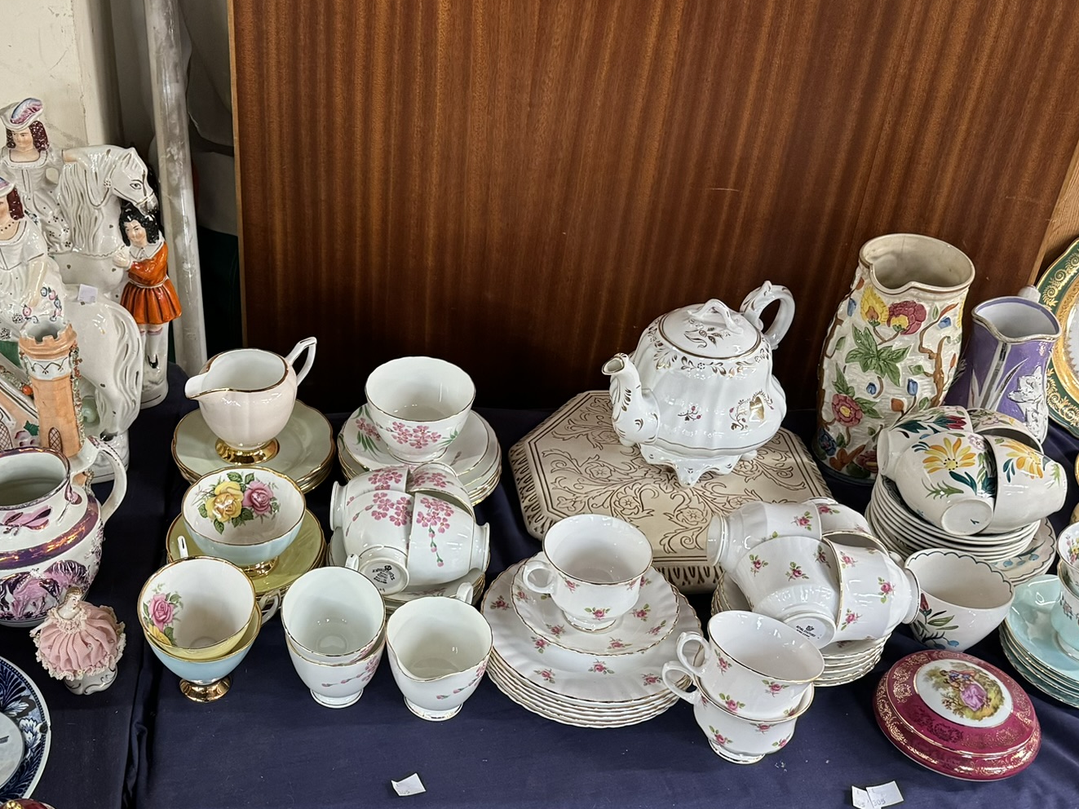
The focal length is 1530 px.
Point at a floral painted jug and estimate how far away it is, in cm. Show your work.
Position in the image: (889, 346)
Edge pixels: (837, 474), (935, 239)
Size in the image = √((935 - 837)² + (474 - 239)²) = 255 px
Real size ≈ 25.6 cm
Depth = focal length · real size / size in the image = 1530 · 25.6 / 255 = 153.6 cm
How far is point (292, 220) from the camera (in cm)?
169.4
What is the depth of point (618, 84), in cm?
155.3
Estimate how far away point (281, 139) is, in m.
1.630
